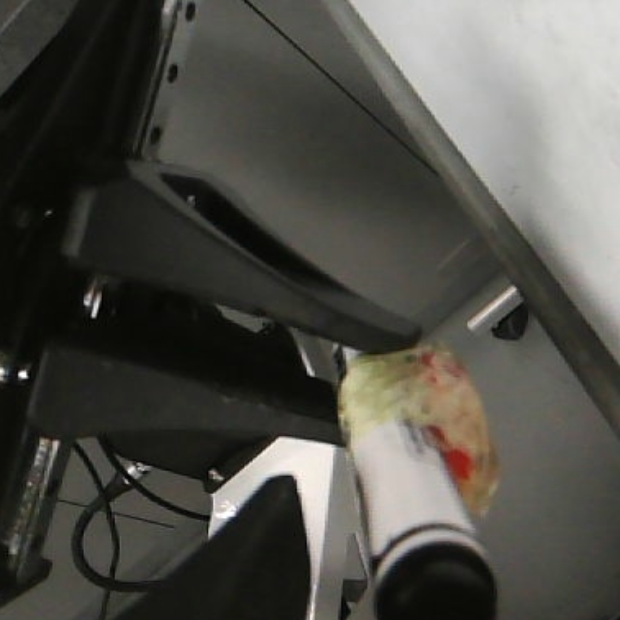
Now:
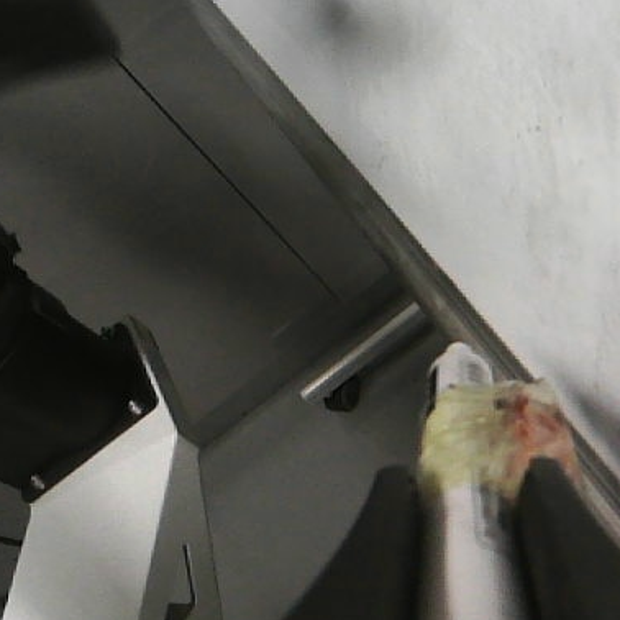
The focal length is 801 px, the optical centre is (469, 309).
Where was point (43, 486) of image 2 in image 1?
[221, 478]
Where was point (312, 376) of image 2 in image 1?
[474, 304]
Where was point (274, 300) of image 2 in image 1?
[432, 234]
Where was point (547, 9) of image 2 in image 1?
out of view
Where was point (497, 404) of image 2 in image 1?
moved
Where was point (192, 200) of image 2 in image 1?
[346, 144]
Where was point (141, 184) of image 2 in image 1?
[298, 133]
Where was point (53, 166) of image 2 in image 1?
[216, 125]
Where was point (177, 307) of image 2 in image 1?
[342, 247]
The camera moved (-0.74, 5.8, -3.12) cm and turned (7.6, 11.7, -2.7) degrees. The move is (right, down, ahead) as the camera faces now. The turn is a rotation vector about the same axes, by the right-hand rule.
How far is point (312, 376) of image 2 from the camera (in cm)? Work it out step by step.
In image 1: (474, 304)
Lens distortion: small
Corrected for the turn = (474, 304) rotated by (-7.6, -11.7, 2.7) degrees = (305, 408)
Parallax in y = 408 - 376 = 32 px
Pixels from centre = 408 - 309 = 99 px
Depth = (focal length * move down - pixels from centre * move ahead) / parallax = (801 * 5.8 - 99 * (-3.12)) / 32 = (4645.8 - (-308.88)) / 32 = 4954.68 / 32 = 154.8 cm
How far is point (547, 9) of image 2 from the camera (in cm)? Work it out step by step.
In image 1: out of view, so can't triangulate
Depth ≈ 24.3 cm
